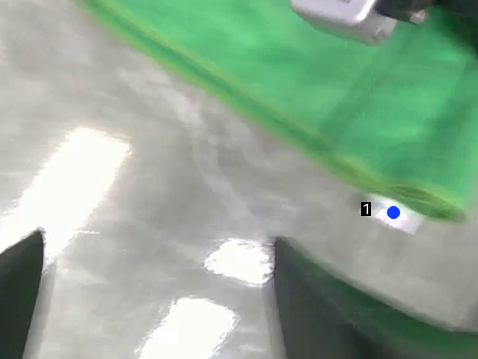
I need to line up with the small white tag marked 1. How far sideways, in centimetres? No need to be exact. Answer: Looks like 15 centimetres to the right.
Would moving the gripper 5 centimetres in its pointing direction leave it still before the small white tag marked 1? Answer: Yes.
